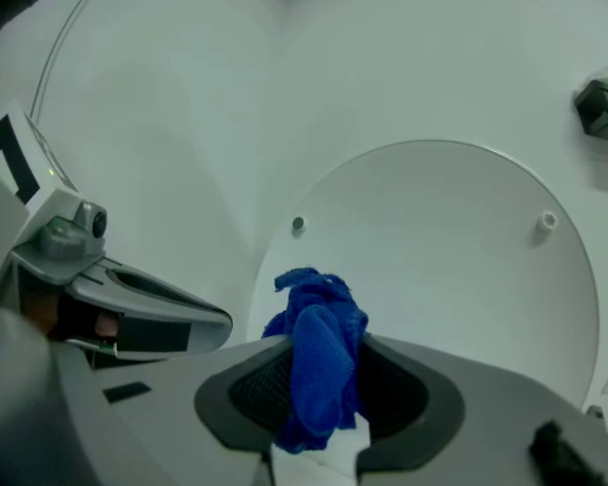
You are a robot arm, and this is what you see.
(1) What is the depth value of the bunched blue cloth @ (321, 355), in cm? Return JSON.
Solution: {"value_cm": 7.8}
(2) For this image, determine the depth of the surface at (314, 140). Answer in cm. Return JSON.
Solution: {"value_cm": 53.7}
(3) Of the two, the surface at (222, 250) and the surface at (302, 245), which one is farther back? Return JSON.
Solution: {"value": "surface at (222, 250)"}
(4) Camera distance of the surface at (322, 147), in cm? Return JSON.
Solution: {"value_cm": 52.3}
(5) Guess how far the surface at (187, 262) is from the lens. Answer in cm. Return JSON.
Solution: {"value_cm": 51.9}
